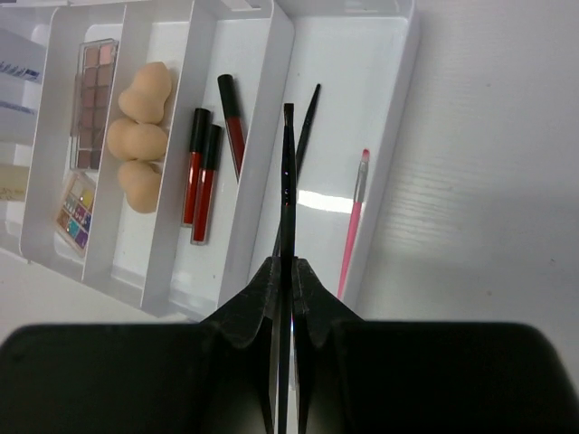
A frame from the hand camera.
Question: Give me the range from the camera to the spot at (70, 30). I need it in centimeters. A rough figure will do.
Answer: Roughly 37 cm from the viewpoint.

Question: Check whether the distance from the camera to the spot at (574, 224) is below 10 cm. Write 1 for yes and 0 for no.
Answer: 0

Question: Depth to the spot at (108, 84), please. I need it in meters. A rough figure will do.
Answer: Close to 0.35 m.

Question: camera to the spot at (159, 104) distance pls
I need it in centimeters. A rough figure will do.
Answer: It's about 32 cm away.

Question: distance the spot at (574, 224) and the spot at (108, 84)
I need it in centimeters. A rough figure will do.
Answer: Around 40 cm, point to point.

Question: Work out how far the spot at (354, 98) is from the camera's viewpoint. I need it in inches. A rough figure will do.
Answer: 10 in.

